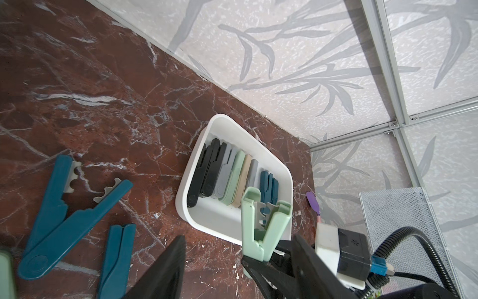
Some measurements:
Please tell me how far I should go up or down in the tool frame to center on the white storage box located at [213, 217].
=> 231 mm down
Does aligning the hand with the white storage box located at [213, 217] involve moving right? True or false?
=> false
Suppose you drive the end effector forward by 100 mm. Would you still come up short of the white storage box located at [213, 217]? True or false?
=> true
